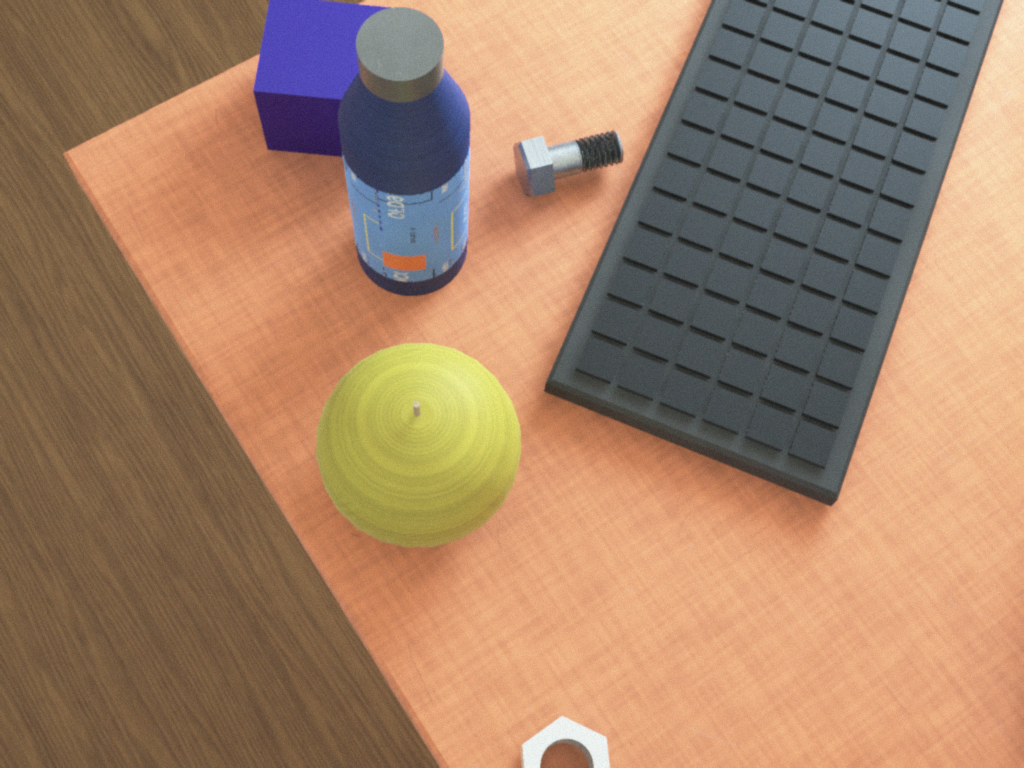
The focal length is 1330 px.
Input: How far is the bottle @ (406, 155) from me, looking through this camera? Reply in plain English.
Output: The depth of the bottle @ (406, 155) is 0.479m.
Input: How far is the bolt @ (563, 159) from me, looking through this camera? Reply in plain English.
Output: The depth of the bolt @ (563, 159) is 0.590m.
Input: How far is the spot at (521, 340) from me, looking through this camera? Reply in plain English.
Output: The depth of the spot at (521, 340) is 0.579m.
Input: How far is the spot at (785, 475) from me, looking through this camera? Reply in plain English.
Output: The depth of the spot at (785, 475) is 0.548m.
